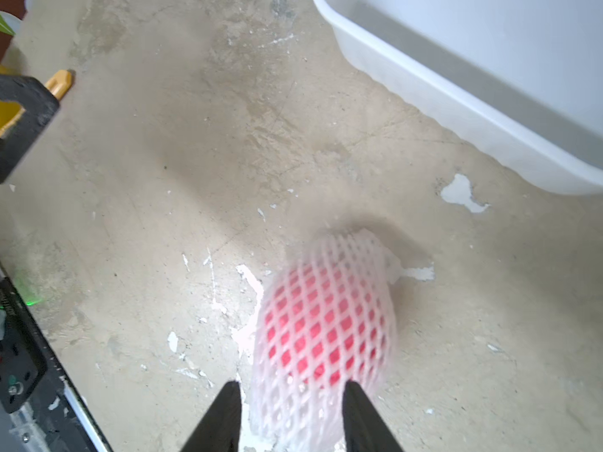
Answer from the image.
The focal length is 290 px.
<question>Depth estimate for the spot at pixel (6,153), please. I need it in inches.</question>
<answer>5.9</answer>
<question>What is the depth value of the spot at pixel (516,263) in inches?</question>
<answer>7.8</answer>
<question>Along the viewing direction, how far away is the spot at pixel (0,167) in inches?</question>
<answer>6.0</answer>
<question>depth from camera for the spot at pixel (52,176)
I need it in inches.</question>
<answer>13.2</answer>
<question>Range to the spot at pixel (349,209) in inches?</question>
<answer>9.1</answer>
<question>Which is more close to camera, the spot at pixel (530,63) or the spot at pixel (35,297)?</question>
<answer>spot at pixel (530,63)</answer>
